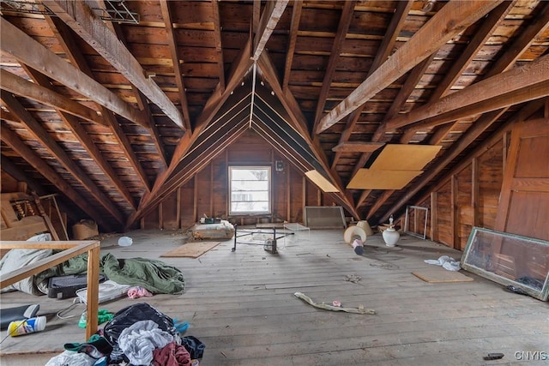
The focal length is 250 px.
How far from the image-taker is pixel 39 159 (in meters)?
3.95

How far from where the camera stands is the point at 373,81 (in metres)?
2.11

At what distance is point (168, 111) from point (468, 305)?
3.76 metres

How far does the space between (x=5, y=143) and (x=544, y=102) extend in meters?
7.52

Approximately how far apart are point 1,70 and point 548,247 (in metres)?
5.50

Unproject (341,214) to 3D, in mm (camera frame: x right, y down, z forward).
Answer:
(1906, 898, 7039)

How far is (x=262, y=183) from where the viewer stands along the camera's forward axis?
24.1 ft

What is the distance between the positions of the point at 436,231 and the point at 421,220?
0.49 metres

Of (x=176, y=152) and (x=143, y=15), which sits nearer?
(x=143, y=15)

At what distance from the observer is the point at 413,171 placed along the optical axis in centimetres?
452

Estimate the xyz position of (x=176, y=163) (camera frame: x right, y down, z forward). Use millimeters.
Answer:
(-1577, -317, 3994)

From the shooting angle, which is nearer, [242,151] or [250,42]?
[250,42]

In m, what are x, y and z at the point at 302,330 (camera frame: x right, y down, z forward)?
(0.24, 1.27, 2.15)

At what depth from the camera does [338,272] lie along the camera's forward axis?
3557mm

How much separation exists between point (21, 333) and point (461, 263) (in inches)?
201

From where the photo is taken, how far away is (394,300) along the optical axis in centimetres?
268

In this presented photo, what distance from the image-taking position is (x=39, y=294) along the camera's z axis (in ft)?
9.14

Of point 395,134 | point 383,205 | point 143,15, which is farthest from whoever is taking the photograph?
point 383,205

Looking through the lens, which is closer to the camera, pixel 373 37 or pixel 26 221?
pixel 373 37

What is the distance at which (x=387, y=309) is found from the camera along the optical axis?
2.48 m

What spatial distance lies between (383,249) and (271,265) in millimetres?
2276

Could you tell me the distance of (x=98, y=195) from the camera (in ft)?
15.5

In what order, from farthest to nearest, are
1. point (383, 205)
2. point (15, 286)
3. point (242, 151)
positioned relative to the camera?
1. point (242, 151)
2. point (383, 205)
3. point (15, 286)
